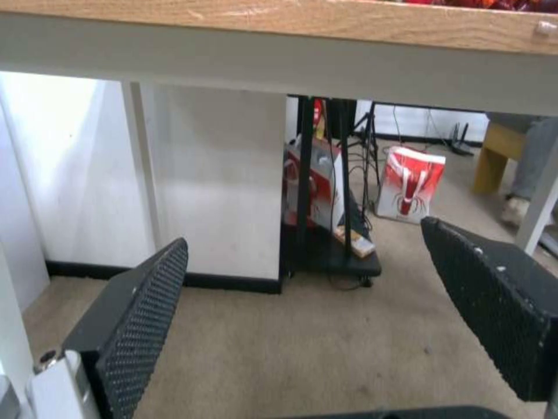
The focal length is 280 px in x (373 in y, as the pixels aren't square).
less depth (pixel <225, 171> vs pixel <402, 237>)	Pixel <225, 171>.
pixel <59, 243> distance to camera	1.044 m.
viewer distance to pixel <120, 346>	0.070 m.
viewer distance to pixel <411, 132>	2.876 m.
